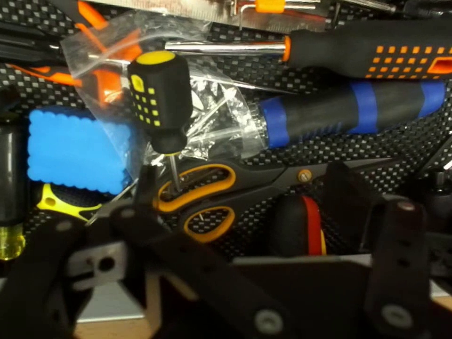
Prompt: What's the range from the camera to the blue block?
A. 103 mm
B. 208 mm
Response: B.

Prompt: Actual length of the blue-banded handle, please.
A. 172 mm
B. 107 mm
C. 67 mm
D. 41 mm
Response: B.

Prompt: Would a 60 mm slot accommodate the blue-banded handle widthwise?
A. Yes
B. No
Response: A.

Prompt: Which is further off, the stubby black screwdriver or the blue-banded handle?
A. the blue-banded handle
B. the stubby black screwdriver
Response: A.

